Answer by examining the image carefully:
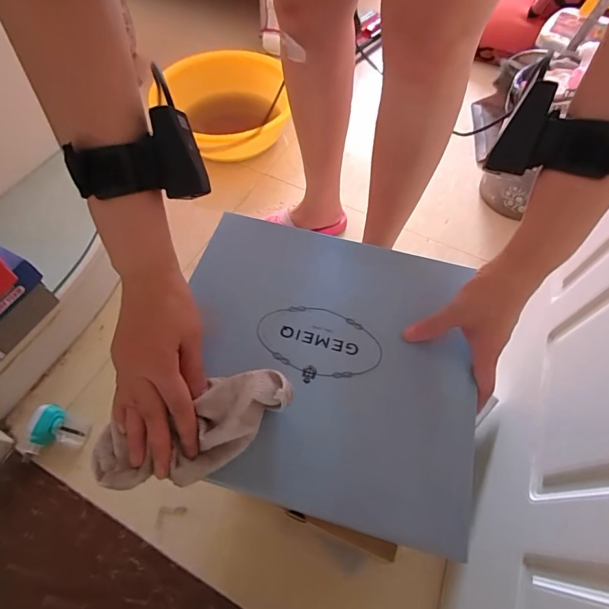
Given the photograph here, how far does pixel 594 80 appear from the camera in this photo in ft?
0.857

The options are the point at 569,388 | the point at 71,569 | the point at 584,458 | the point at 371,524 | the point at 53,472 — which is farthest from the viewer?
the point at 53,472

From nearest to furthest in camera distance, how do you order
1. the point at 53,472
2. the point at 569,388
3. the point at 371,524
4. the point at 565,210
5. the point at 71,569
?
the point at 565,210 → the point at 371,524 → the point at 569,388 → the point at 71,569 → the point at 53,472

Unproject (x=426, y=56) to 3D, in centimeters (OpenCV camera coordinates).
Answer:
(13.8, -28.1, 43.2)

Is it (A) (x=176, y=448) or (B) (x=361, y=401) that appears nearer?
(A) (x=176, y=448)

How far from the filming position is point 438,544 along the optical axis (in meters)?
0.302

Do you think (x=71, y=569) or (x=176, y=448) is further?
(x=71, y=569)

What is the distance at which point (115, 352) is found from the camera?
32.5 cm

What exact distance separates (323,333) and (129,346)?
180mm

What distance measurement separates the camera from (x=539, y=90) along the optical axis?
295 millimetres

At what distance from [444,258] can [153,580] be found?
780 mm

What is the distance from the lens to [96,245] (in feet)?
2.444

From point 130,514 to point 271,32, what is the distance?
4.390 feet

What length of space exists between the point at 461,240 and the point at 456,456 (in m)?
0.701

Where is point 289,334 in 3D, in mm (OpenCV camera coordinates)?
(-15, 31, 390)

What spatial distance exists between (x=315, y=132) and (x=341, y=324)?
42.1 centimetres

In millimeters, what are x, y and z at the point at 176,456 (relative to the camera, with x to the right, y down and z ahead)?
(-105, 125, 313)

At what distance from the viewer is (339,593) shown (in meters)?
0.584

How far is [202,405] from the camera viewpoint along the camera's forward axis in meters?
0.327

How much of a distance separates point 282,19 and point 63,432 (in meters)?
0.717

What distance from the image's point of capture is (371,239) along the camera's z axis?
2.305ft

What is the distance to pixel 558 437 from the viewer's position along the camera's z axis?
430mm
